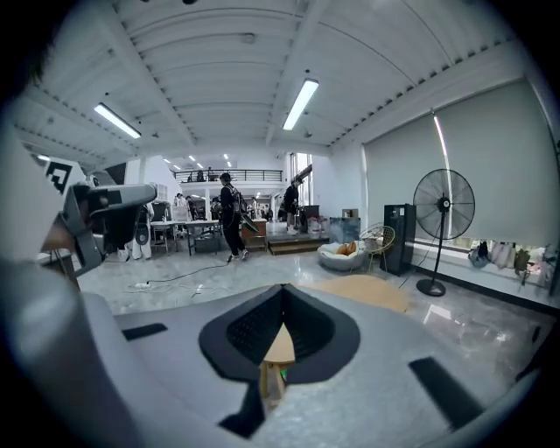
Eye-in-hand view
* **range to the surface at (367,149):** 2.52 m
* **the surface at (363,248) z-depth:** 1.70 m
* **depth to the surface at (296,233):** 4.03 m
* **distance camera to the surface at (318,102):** 1.82 m
